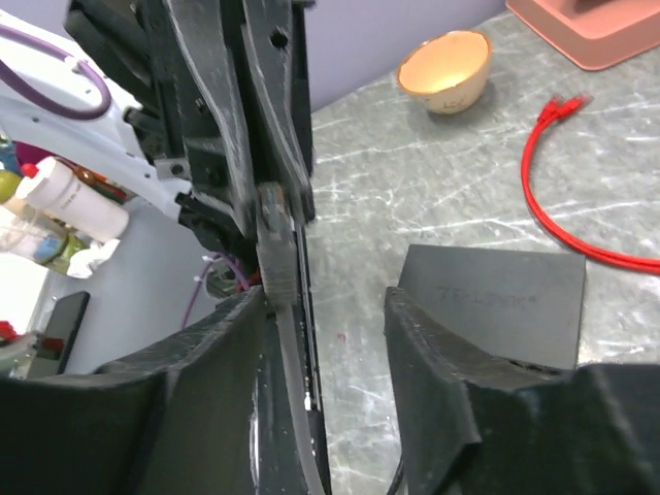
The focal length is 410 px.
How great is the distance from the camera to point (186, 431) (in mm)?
72

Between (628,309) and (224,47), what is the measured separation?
13.64 inches

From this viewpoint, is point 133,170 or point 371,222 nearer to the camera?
point 133,170

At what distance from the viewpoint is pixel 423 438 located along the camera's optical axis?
2.97 inches

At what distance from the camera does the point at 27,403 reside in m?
0.04

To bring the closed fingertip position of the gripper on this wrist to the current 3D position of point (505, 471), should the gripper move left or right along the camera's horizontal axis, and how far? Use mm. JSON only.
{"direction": "right", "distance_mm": 25}

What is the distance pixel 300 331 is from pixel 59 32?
551 millimetres

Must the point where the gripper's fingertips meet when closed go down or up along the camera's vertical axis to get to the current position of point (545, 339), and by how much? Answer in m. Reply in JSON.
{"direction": "down", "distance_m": 0.055}

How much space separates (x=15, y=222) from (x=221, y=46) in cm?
74.3

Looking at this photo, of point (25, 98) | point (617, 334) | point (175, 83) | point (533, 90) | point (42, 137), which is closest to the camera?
point (175, 83)

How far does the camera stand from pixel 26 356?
66.1 cm

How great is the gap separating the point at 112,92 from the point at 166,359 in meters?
0.30

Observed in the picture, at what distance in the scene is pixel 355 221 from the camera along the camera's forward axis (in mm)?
509

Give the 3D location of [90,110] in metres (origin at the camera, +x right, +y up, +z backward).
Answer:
(-0.191, 0.104, -0.310)

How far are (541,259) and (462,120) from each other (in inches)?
9.37

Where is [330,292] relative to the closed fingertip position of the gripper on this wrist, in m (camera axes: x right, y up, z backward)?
(-0.003, -0.036, -0.320)

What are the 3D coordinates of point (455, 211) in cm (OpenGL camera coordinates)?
(12.9, 3.7, -44.7)

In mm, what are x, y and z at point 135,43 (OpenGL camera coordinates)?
(-115, 114, -228)

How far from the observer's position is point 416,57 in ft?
1.73

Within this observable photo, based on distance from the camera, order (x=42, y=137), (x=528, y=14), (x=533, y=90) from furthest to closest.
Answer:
(x=528, y=14)
(x=533, y=90)
(x=42, y=137)

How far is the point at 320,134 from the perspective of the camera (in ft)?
2.11

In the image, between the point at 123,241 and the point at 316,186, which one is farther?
the point at 123,241

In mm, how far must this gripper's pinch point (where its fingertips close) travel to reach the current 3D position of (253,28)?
108

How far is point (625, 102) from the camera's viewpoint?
0.42 meters

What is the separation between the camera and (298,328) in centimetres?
46.3

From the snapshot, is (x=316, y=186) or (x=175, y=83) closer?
(x=175, y=83)

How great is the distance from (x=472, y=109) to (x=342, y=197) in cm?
20.0
